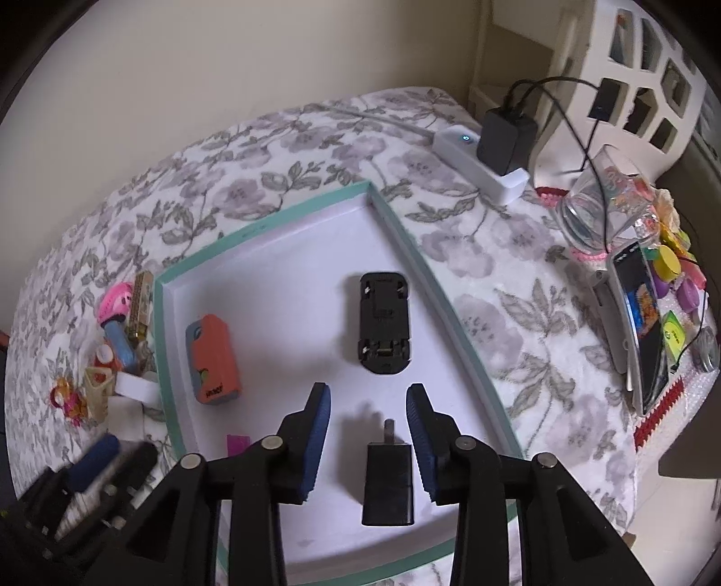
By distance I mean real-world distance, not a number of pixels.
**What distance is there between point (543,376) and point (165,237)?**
42.4 centimeters

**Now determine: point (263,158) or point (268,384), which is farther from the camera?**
point (263,158)

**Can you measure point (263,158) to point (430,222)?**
23.2 centimeters

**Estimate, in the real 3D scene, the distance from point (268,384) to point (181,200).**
28.3 centimeters

